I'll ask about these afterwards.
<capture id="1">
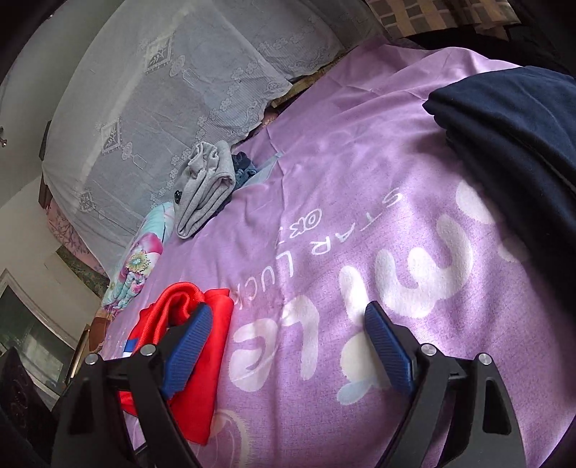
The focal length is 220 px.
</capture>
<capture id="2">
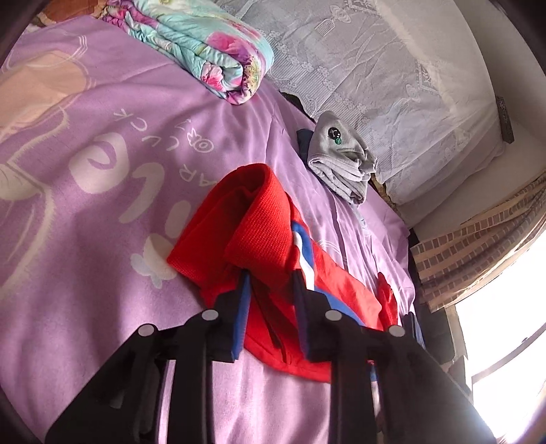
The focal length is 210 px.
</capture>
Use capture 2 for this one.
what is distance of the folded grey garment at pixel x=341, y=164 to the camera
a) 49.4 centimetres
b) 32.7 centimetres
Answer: a) 49.4 centimetres
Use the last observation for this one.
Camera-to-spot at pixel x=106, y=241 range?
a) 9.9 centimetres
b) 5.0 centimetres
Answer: a) 9.9 centimetres
